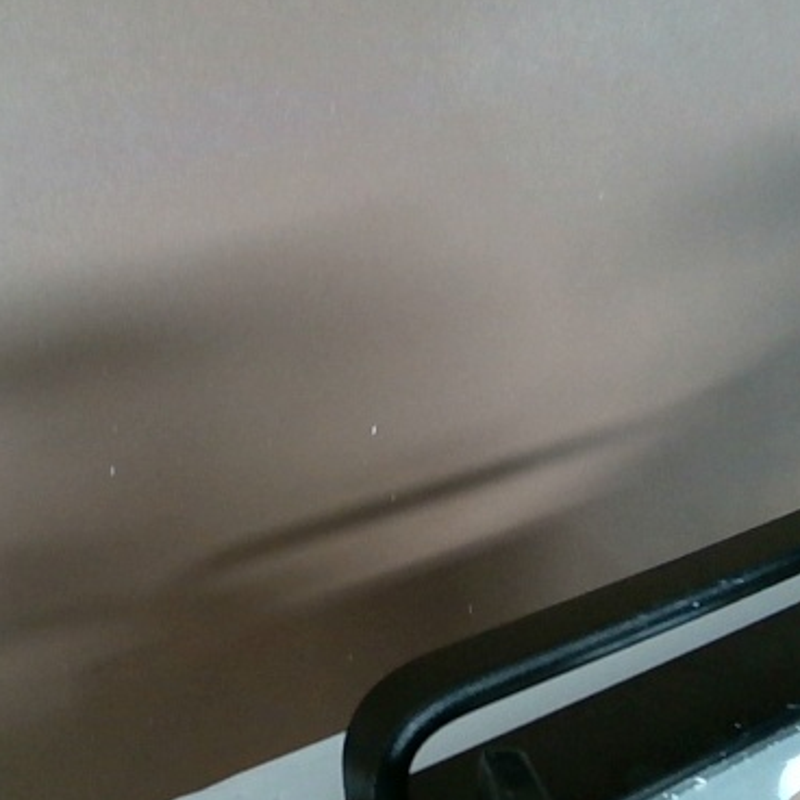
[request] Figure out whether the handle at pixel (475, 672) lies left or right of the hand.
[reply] Right
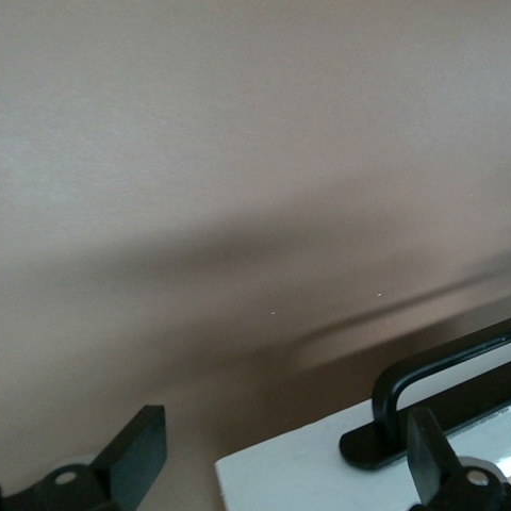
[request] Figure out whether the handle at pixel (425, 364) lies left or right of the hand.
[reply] Right
